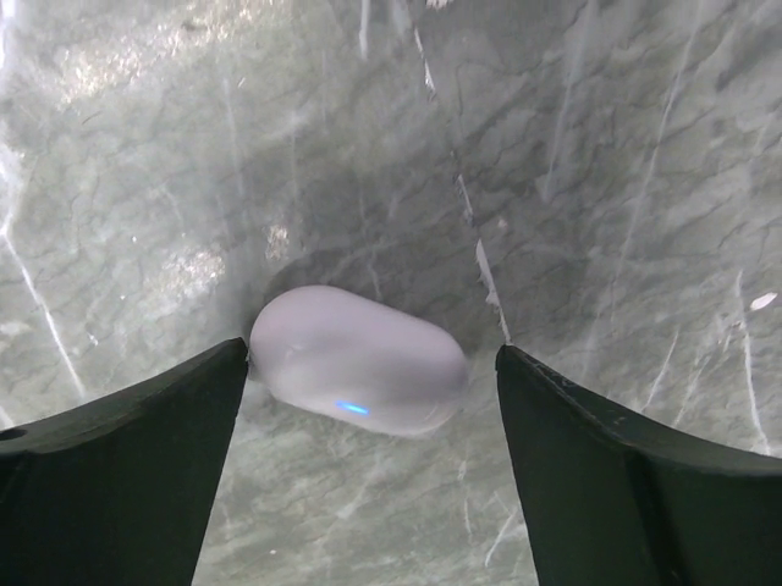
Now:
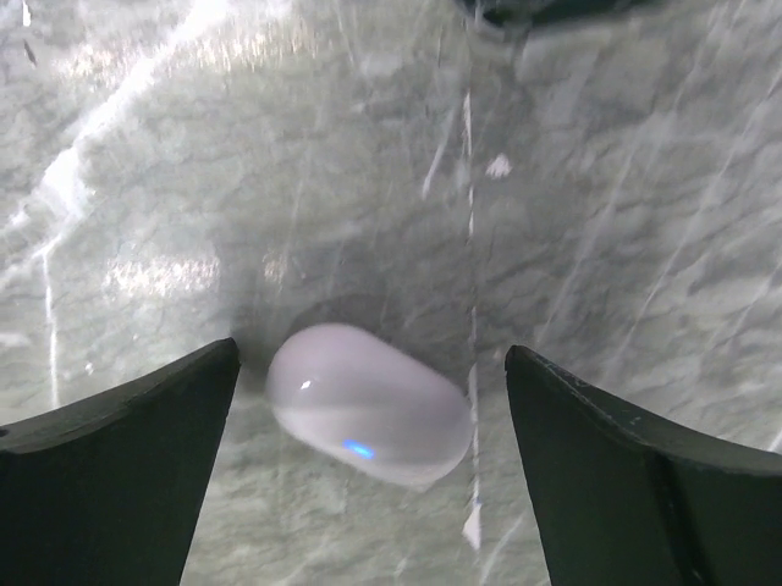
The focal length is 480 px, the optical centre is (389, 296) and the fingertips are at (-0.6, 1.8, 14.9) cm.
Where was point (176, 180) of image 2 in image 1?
[97, 116]
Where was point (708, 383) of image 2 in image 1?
[765, 195]
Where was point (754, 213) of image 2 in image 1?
out of view
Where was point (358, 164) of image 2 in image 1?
[279, 40]
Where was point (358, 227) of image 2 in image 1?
[303, 116]
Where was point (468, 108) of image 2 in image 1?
out of view
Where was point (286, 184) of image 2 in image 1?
[211, 89]
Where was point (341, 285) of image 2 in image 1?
[306, 185]
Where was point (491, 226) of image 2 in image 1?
[453, 70]
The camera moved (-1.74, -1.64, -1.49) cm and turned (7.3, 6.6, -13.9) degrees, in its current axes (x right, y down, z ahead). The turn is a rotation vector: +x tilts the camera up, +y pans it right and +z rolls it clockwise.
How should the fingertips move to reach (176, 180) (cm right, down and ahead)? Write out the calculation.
In image 1: (97, 116)
Lens distortion: small
Without the rotation = (97, 116) rotated by (-7.3, -6.6, 13.9) degrees = (81, 100)
Shift in x = 81 - 176 = -95 px
Pixels from centre = 81 - 389 = -308 px
Depth = (focal length × move right - pixels from centre × move ahead) / shift = (480 × (-1.74) - (-308) × (-1.49)) / (-95) = (-835.2 - 458.92) / (-95) = -1294.12 / (-95) = 13.6 cm
Right of the camera = (x - centre x) × depth / focal length = (176 - 389) × 13.6 / 480 = -6.0 cm
Down from the camera = (y - centre y) × depth / focal length = (180 - 296) × 13.6 / 480 = -3.3 cm
From the fingertips = (right, down, depth) - fingertips = (-6.0, -3.3, 13.6) - (-0.6, 1.8, 14.9) = (-5.4, -5.1, -1.3) cm
Between the fingers? no
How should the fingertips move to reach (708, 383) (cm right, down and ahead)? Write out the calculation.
In image 1: (765, 195)
Lens distortion: small
Without the rotation = (765, 195) rotated by (-7.3, -6.6, 13.9) degrees = (686, 341)
Shift in y = 341 - 383 = -42 px
Pixels from centre = 341 - 296 = 45 px
Depth = (focal length × move down - pixels from centre × move ahead) / shift = (480 × (-1.64) - 45 × (-1.49)) / (-42) = (-787.2 - (-67.05)) / (-42) = -720.15 / (-42) = 17.1 cm
Right of the camera ≈ 11.5 cm
Down from the camera ≈ 3.2 cm
From the fingertips = (right, down, depth) - fingertips = (11.5, 3.2, 17.1) - (-0.6, 1.8, 14.9) = (12.1, 1.4, 2.2) cm
Between the fingers? no
